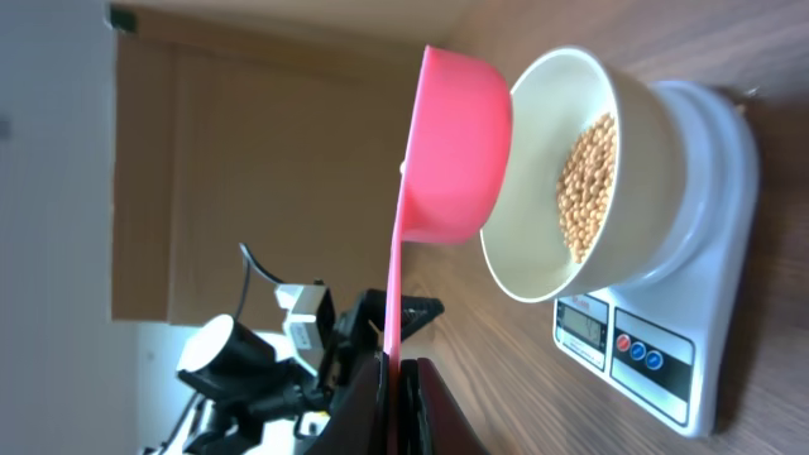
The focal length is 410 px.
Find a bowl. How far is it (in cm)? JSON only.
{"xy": [569, 89], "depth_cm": 29.0}
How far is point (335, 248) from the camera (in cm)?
104.7
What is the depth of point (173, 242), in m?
0.990
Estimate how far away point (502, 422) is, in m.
0.489
